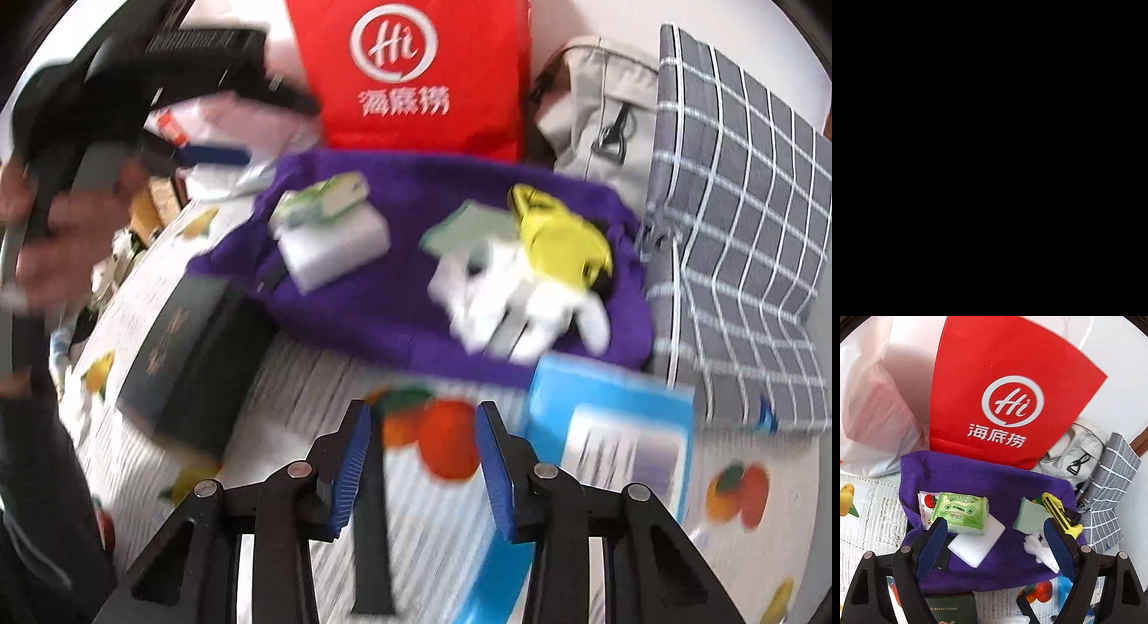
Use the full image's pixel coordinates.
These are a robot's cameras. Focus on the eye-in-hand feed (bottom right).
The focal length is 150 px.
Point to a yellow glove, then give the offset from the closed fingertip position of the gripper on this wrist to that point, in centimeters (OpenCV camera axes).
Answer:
(1059,513), offset (12.0, 3.3, 11.3)

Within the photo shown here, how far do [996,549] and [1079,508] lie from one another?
0.224 meters

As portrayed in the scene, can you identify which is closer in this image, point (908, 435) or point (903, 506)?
point (903, 506)

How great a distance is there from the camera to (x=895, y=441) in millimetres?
183

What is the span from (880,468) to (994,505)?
0.700 feet

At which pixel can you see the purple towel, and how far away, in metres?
(974,477), 0.265 metres

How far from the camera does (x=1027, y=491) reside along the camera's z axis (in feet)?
0.992

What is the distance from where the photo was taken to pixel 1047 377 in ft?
0.492

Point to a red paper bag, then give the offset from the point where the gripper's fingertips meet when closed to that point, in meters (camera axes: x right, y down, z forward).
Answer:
(998,399), offset (0.004, -0.139, 0.052)

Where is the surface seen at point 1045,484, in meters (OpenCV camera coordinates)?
(0.115, 0.033, 0.313)

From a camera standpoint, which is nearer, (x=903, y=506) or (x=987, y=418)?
(x=903, y=506)

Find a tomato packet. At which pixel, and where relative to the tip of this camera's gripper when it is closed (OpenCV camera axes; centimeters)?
(926, 505), offset (-10.2, 0.8, 6.7)

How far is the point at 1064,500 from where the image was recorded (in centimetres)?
30.8

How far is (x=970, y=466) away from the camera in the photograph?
25.7cm

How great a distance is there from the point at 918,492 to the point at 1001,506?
0.150 metres

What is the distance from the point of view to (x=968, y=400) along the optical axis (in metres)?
0.180

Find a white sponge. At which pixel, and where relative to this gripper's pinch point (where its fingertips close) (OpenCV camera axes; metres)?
(976, 543), offset (-0.025, 0.058, 0.055)

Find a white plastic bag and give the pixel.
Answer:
[855,411]

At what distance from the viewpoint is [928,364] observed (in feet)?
0.672

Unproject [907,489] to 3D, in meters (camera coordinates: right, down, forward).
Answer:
(-0.129, 0.027, 0.187)

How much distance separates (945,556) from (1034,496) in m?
0.216

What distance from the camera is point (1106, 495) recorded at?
0.307 meters

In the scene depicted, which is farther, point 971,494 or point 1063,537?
point 971,494
